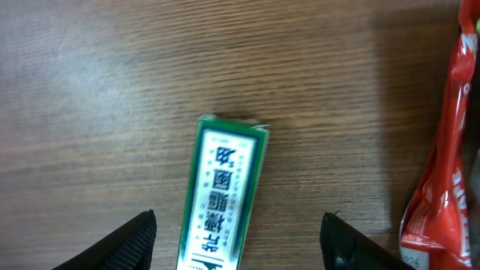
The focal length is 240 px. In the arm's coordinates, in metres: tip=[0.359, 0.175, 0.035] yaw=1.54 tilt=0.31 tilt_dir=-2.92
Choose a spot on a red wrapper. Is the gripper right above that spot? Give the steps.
Red wrapper: at (433, 227)
Spot straight below the gripper: (240, 207)
Error right in the picture ≈ 0.092 m
Error up in the picture ≈ -0.012 m
Picture right, in the arm's axes = (cos(yaw), sin(yaw)) = (cos(1.54), sin(1.54)) = (0.031, 1.000)
Picture up, in the arm's axes = (-sin(yaw), cos(yaw)) = (-1.000, 0.031)
Move = error right × picture right + error up × picture up = 0.092 × (0.031, 1.000) + (-0.012) × (-1.000, 0.031) = (0.015, 0.092) m
New position = tip + move = (0.359, 0.175) + (0.015, 0.092) = (0.374, 0.267) m
Length of the move = √(0.015² + 0.092²) = 0.093 m
Lined up (within 0.02 m)? 0.093 ≥ 0.02, so no
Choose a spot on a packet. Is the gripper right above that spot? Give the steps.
Packet: at (230, 145)
Spot straight below the gripper: (240, 207)
Error right in the picture ≈ -0.004 m
Error up in the picture ≈ 0.028 m
Picture right, in the arm's axes = (cos(yaw), sin(yaw)) = (cos(1.54), sin(1.54)) = (0.031, 1.000)
Picture up, in the arm's axes = (-sin(yaw), cos(yaw)) = (-1.000, 0.031)
Move = error right × picture right + error up × picture up = -0.004 × (0.031, 1.000) + 0.028 × (-1.000, 0.031) = (-0.028, -0.003) m
New position = tip + move = (0.359, 0.175) + (-0.028, -0.003) = (0.331, 0.172) m
Length of the move = √((-0.028)² + (-0.003)²) = 0.028 m
Lined up (within 0.02 m)? 0.028 ≥ 0.02, so no
